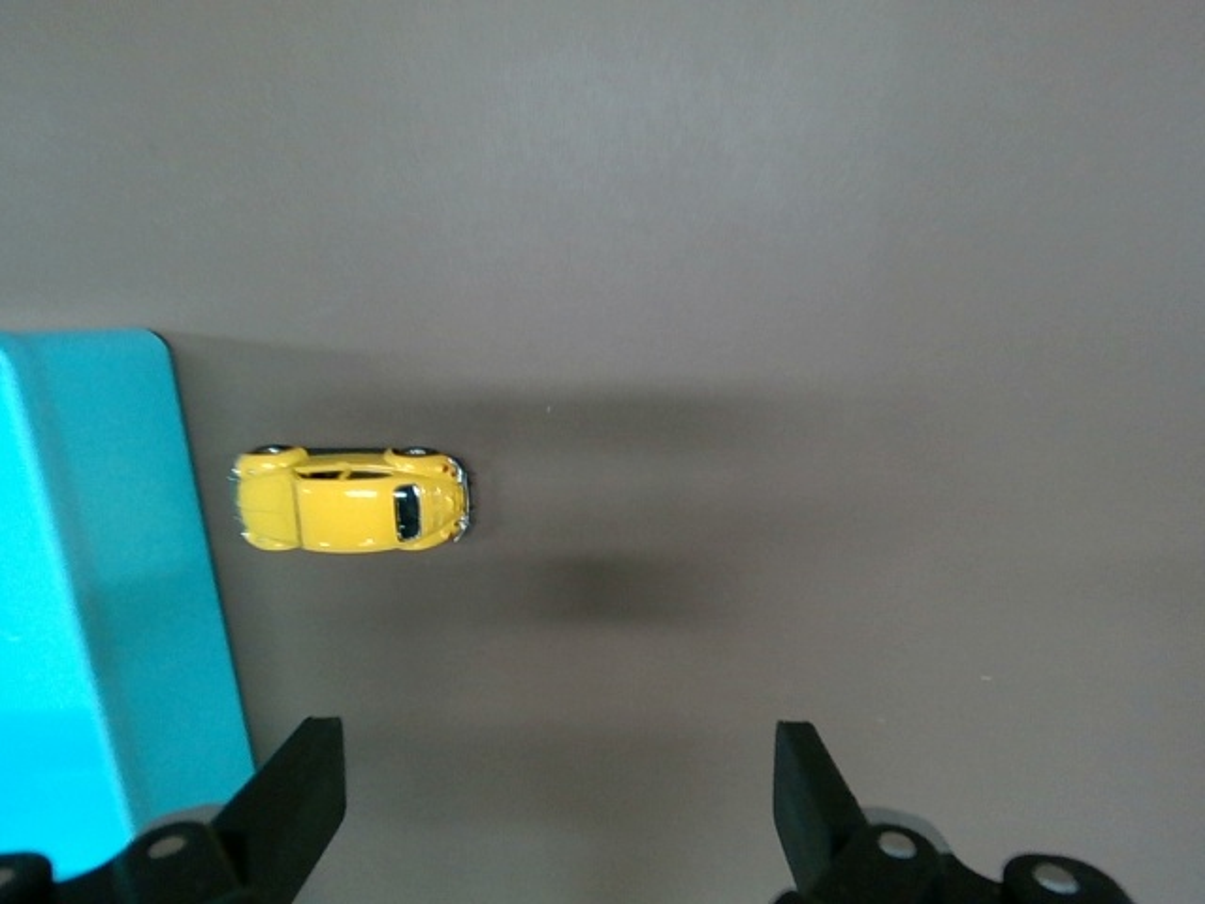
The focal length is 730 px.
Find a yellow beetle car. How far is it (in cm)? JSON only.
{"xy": [321, 500], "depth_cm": 31.8}
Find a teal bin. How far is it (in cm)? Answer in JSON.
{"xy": [123, 729], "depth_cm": 28.1}
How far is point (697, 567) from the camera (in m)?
0.360
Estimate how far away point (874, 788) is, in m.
0.393
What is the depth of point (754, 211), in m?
0.316
